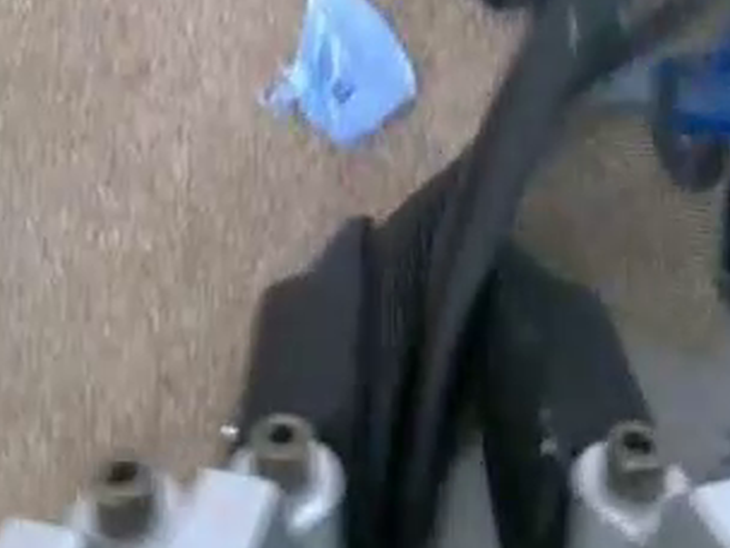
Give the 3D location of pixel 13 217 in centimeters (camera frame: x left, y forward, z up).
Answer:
(15.4, 34.0, 1.8)

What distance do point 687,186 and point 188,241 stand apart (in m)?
0.273

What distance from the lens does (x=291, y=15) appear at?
0.379m

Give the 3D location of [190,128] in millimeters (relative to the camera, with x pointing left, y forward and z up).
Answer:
(81, 364, 51)

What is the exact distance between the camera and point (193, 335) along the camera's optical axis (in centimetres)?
35.8

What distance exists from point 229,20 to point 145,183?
7.1 cm

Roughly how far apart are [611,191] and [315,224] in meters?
0.163

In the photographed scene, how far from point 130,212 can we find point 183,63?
0.191ft

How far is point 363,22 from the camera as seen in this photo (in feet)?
1.264

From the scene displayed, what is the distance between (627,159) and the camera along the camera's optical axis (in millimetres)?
425

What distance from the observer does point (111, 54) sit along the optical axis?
35.6 cm

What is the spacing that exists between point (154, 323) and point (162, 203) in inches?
1.63

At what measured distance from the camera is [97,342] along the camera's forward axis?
13.64 inches

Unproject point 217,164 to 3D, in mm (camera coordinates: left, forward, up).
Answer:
(69, 366, 38)

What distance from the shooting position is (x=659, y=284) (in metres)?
0.426

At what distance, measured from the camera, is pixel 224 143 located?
36.8cm

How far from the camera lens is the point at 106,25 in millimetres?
356
